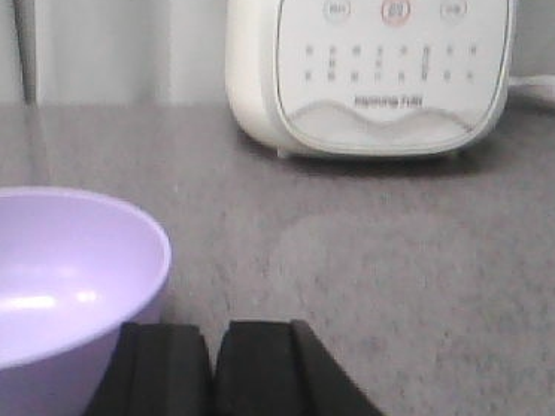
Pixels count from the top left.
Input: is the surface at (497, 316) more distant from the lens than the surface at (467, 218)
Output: Nope.
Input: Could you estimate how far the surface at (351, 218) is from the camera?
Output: Approximately 0.457 m.
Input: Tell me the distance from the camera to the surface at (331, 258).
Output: Approximately 0.409 m.
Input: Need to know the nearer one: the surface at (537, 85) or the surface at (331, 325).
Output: The surface at (331, 325).
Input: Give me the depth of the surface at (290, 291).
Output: Approximately 0.376 m.
